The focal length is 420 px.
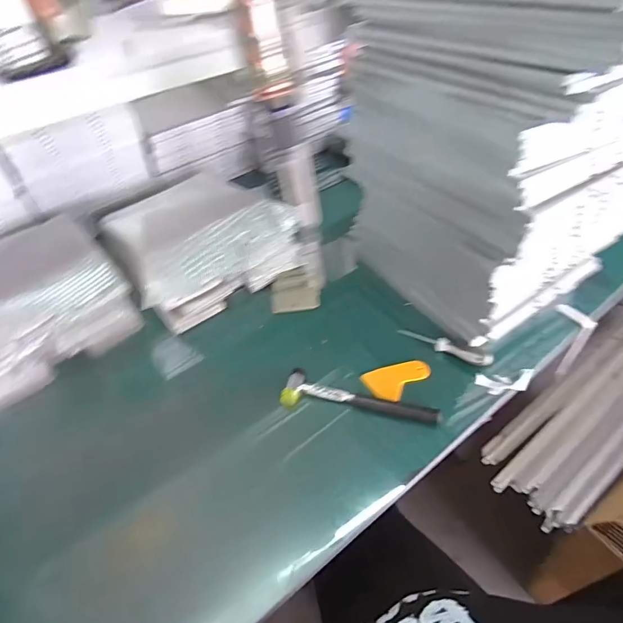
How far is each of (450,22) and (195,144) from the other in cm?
69.9

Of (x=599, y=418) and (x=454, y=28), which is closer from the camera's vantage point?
(x=454, y=28)

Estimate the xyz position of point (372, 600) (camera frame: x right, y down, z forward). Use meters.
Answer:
(0.093, 0.439, 0.635)

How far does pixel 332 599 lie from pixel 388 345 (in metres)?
0.528

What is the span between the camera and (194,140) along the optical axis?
1022 millimetres

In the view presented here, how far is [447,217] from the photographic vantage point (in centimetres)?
61.0

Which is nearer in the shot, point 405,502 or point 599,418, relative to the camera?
point 599,418

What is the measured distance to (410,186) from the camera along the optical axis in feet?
2.167

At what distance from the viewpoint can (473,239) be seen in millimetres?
574

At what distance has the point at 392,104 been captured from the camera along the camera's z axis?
61.2cm

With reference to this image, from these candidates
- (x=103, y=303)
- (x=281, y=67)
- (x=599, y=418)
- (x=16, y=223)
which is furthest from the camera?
(x=16, y=223)

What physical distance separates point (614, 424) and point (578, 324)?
215 millimetres

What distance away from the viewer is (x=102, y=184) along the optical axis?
3.194 ft

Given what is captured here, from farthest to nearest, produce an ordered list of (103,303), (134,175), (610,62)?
(134,175) > (103,303) > (610,62)

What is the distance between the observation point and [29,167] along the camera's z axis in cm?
86.7

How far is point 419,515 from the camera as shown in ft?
3.556

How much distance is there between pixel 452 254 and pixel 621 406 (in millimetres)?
507

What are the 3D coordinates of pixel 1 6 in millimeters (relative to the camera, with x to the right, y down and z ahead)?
(-558, -549, 752)

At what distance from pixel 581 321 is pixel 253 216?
64.2 centimetres

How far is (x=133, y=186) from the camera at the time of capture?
102.4cm

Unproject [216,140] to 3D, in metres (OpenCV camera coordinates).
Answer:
(-0.235, -0.423, 1.035)

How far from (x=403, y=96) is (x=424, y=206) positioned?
0.522 feet

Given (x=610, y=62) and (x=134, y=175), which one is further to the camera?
(x=134, y=175)
